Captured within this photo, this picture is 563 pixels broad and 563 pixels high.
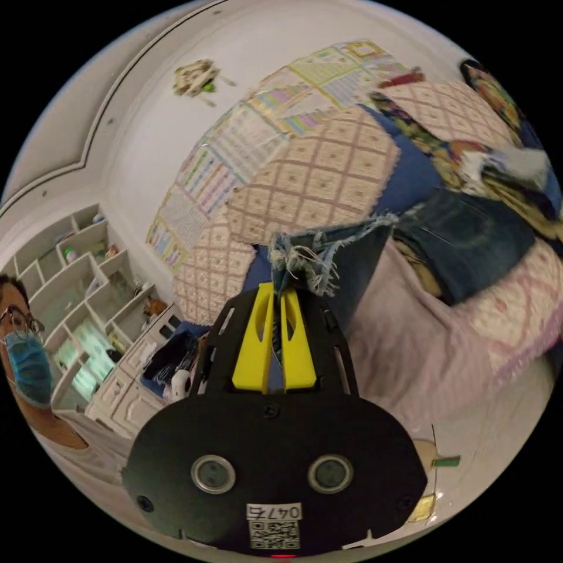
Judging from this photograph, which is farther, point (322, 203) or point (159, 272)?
point (159, 272)

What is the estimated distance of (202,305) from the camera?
113.5 centimetres

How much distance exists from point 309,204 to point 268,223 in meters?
0.228

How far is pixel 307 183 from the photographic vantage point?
2.178 feet

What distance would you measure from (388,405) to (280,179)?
0.905m

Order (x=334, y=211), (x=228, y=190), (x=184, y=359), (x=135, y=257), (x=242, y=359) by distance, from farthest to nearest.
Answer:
1. (x=135, y=257)
2. (x=228, y=190)
3. (x=184, y=359)
4. (x=334, y=211)
5. (x=242, y=359)

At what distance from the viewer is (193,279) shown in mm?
1122

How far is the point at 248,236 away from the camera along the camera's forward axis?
89.3cm

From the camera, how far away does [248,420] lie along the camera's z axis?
0.041 metres

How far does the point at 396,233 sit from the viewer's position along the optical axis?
0.467 meters

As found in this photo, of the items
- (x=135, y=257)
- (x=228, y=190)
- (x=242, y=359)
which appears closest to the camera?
(x=242, y=359)

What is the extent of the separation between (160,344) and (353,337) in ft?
4.921

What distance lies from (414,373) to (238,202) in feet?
3.397

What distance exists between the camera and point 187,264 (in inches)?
44.27

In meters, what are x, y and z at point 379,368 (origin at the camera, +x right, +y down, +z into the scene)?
(0.199, 0.169, 0.275)

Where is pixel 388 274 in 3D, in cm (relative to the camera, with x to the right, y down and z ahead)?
(31.7, -3.1, 42.9)

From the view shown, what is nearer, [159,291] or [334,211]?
[334,211]

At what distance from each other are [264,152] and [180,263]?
4.329ft

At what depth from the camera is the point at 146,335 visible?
1.307m

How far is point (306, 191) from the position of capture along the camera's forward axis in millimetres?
675

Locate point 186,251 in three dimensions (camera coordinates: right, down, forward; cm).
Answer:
(-94.2, -32.3, 145.3)

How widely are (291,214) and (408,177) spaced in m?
0.563

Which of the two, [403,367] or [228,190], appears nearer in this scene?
[403,367]
